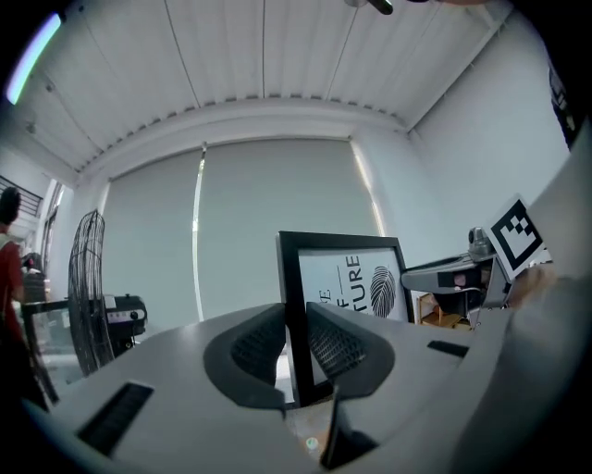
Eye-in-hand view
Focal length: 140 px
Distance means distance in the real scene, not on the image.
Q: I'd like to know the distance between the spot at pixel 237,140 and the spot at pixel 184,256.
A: As the crow flies, the spot at pixel 237,140 to the spot at pixel 184,256 is 4.8 feet.
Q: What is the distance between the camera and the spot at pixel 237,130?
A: Relative to the camera, the spot at pixel 237,130 sits at a depth of 4.6 feet.
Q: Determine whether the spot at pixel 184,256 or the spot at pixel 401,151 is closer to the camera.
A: The spot at pixel 184,256 and the spot at pixel 401,151 differ in depth, and the closer of them is the spot at pixel 184,256.
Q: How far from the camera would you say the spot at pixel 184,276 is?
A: The camera sees the spot at pixel 184,276 at a depth of 3.6 feet.
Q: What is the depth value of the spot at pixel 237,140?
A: The estimated depth of the spot at pixel 237,140 from the camera is 4.9 feet.
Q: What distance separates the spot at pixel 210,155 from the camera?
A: The distance from the camera to the spot at pixel 210,155 is 4.6 feet.
